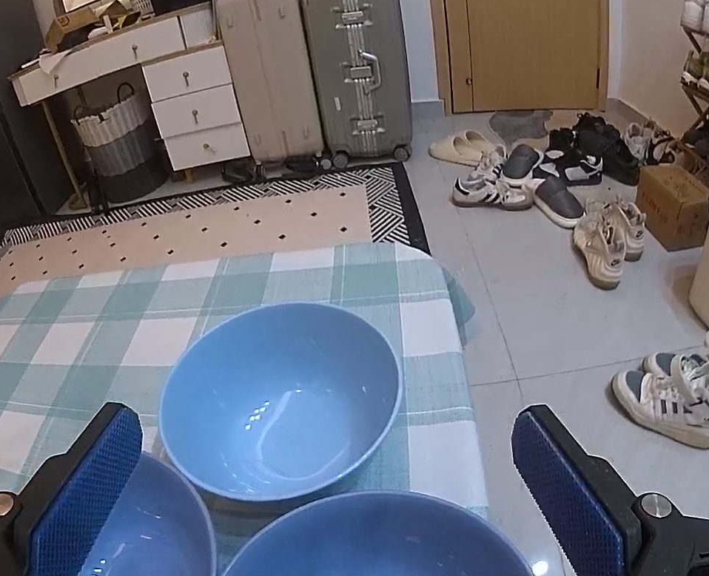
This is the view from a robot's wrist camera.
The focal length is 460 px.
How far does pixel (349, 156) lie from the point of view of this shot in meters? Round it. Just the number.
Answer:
2.0
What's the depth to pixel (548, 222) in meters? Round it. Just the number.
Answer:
1.5
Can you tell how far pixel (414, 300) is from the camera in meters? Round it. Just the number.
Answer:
0.5
